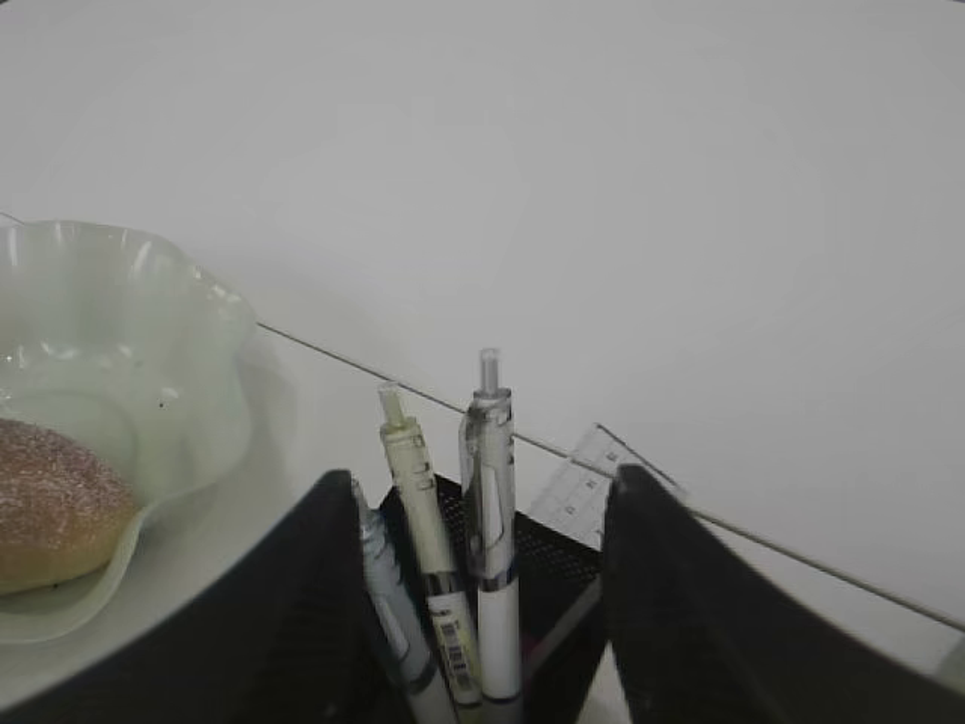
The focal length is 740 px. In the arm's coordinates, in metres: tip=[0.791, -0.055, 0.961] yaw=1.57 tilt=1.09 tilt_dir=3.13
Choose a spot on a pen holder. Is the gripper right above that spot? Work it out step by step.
Pen holder: at (561, 611)
Going straight down, the gripper lands at: (465, 657)
Gap right in the picture ≈ 0.028 m
Gap up in the picture ≈ 0.013 m
Picture right, in the arm's axes = (cos(yaw), sin(yaw)) = (cos(1.57), sin(1.57)) = (0.001, 1.000)
Picture up, in the arm's axes = (-sin(yaw), cos(yaw)) = (-1.000, 0.001)
Move = gap right × picture right + gap up × picture up = 0.028 × (0.001, 1.000) + 0.013 × (-1.000, 0.001) = (-0.013, 0.028) m
New position = tip + move = (0.791, -0.055) + (-0.013, 0.028) = (0.778, -0.027) m
Length of the move = √((-0.013)² + 0.028²) = 0.031 m
Lined up (within 0.02 m)? 0.031 ≥ 0.02, so no
